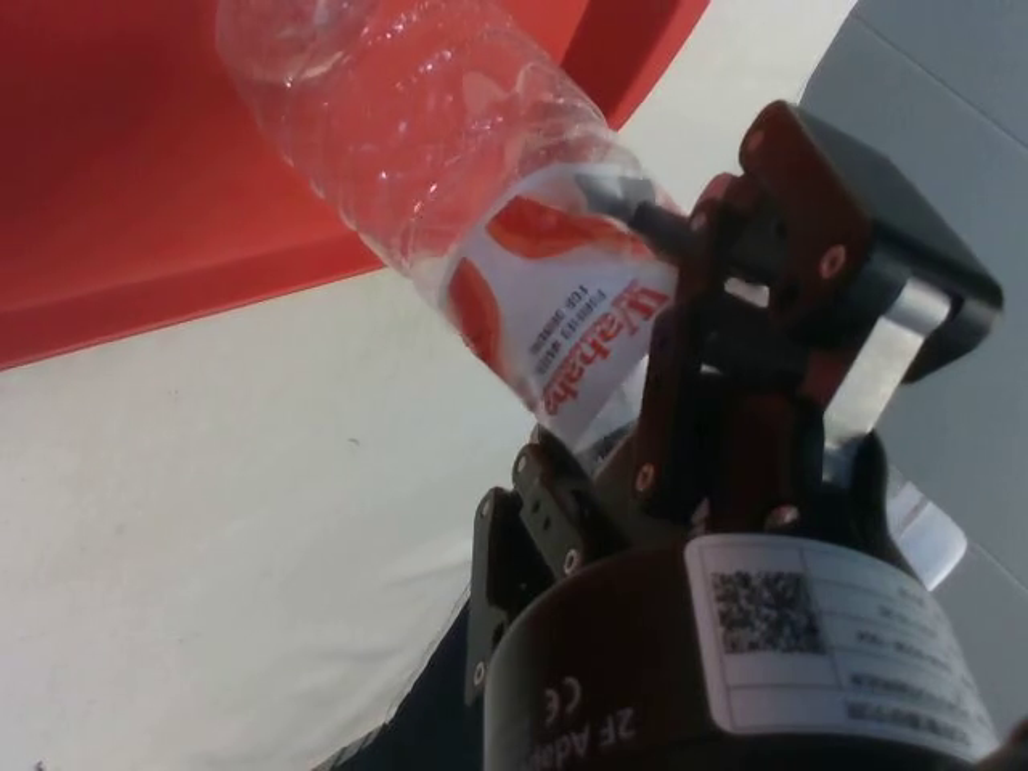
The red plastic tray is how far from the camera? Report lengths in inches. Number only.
11.6
